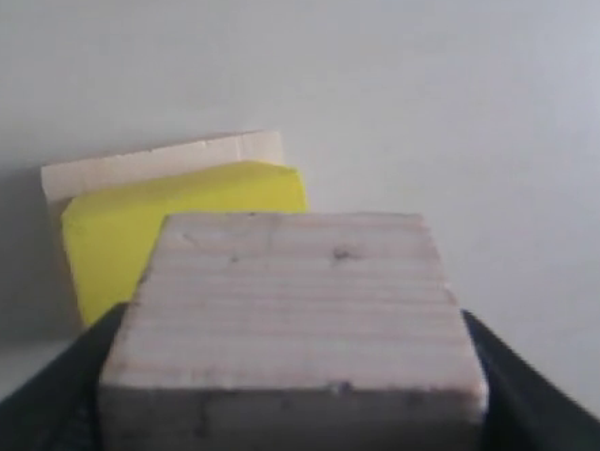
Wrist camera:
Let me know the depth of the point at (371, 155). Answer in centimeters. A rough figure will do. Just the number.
32
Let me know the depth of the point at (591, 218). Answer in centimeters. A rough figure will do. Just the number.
36
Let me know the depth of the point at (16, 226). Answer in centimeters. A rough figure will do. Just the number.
28
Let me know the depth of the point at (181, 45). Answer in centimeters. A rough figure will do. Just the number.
29
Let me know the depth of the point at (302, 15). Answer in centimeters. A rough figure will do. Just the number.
30
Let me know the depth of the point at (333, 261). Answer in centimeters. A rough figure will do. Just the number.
11
